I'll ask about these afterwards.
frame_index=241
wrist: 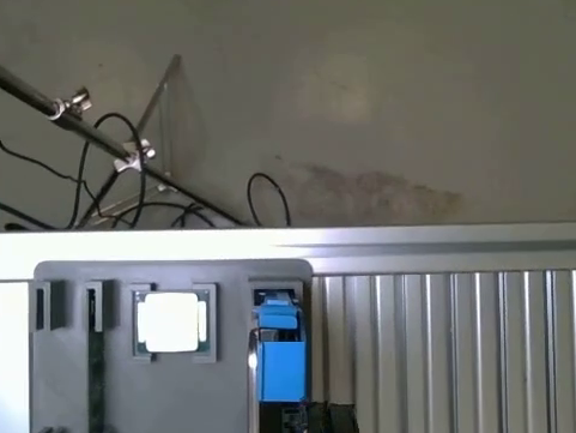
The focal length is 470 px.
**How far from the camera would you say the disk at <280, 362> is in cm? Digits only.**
20.0

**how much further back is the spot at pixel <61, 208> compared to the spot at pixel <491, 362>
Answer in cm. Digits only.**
83.0

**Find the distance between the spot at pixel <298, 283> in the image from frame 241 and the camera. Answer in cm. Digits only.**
31.7

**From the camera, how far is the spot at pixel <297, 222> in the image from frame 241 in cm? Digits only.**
120.7

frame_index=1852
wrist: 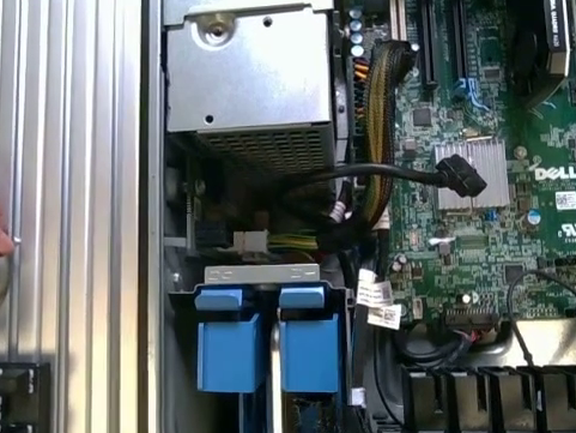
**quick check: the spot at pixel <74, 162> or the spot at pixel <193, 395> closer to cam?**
spot at pixel <193, 395>

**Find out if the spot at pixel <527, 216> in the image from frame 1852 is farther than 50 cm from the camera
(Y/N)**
N.

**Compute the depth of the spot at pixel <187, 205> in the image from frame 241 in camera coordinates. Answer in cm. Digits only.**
115.8

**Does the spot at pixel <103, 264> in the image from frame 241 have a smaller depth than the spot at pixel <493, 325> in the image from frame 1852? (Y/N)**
N.

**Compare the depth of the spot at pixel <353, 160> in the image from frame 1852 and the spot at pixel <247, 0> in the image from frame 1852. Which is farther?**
spot at pixel <353, 160> in the image from frame 1852

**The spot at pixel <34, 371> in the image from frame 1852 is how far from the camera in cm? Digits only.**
32.5

